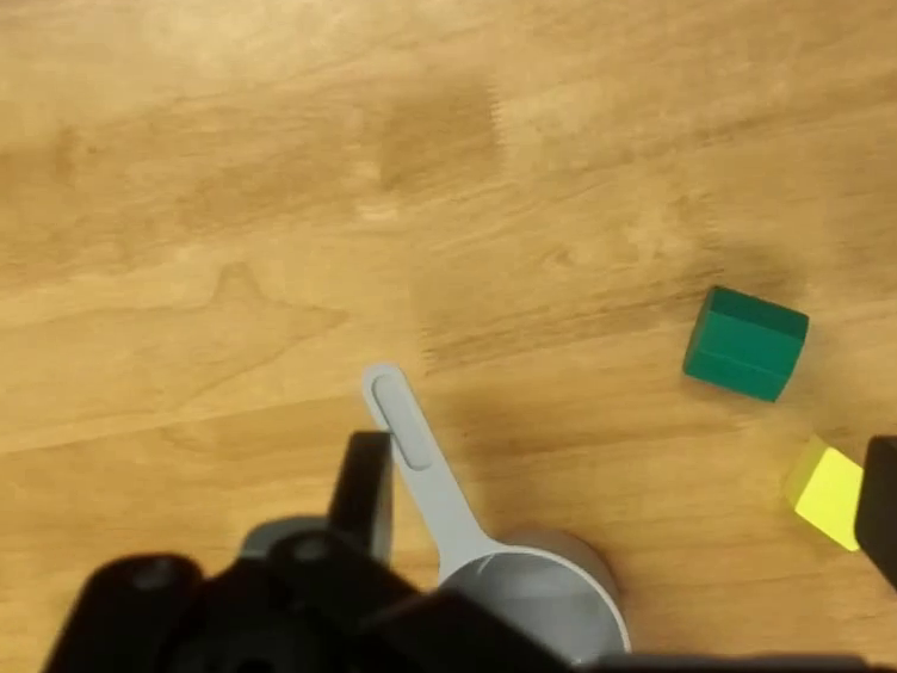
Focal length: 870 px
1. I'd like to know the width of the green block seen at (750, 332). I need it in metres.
approximately 0.040 m
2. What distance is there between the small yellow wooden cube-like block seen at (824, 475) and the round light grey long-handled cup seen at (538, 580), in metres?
approximately 0.132 m
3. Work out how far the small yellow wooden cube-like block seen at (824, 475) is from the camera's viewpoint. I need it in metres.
approximately 0.334 m
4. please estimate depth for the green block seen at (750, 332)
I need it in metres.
approximately 0.332 m
